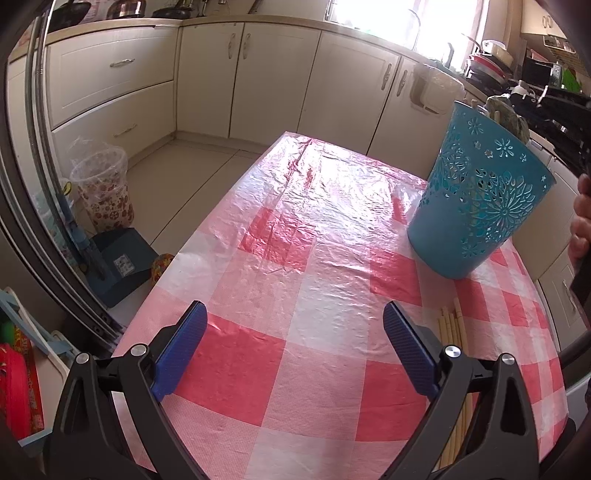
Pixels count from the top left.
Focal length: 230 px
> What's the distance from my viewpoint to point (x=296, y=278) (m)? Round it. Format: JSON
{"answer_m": 0.16}
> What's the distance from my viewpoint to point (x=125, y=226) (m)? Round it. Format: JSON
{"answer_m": 0.65}
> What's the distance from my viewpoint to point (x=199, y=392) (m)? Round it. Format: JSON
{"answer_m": 0.09}
